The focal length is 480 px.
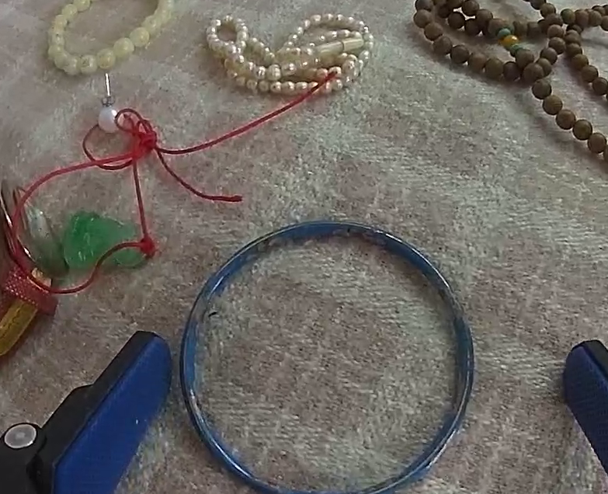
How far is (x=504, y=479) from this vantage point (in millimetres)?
94

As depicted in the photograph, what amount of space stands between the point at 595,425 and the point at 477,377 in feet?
0.102

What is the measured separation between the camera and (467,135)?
13.5 cm

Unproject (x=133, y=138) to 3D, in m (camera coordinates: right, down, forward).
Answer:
(-0.055, -0.033, 0.143)

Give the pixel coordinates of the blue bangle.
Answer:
(328, 361)

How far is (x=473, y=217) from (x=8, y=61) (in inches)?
7.72

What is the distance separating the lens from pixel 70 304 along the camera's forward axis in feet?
0.398

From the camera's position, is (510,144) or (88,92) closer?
(510,144)

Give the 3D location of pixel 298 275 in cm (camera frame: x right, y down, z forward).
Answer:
(-0.1, 0.7, 12.0)

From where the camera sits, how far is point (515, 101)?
0.462 feet

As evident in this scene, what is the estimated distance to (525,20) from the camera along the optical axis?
16.1 cm

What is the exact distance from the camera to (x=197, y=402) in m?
0.108

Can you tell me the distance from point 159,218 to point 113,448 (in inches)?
2.61

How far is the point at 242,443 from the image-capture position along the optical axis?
103mm

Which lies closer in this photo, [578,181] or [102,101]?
[578,181]

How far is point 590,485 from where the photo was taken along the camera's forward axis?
9.0 cm

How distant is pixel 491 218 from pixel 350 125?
0.050m
